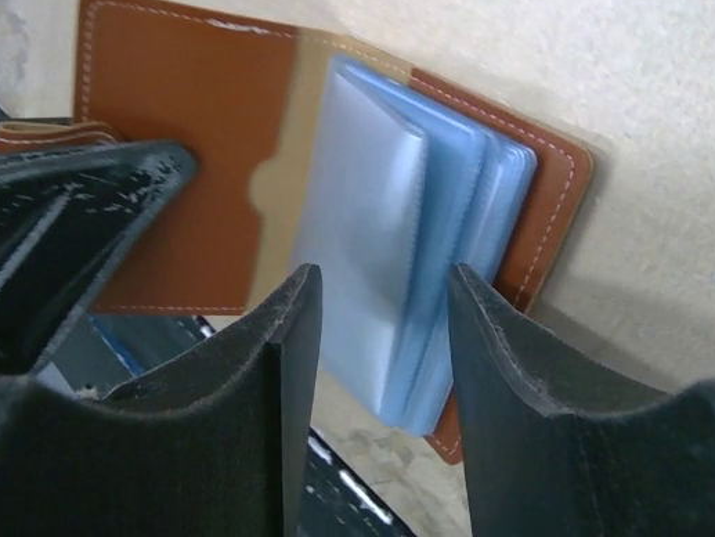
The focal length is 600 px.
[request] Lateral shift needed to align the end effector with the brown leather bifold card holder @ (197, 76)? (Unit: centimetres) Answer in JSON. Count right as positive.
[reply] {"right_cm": -5.4}
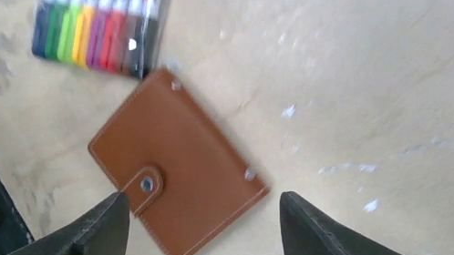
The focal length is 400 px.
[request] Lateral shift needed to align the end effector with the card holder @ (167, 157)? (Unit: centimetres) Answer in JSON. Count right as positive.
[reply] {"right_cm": -2.4}
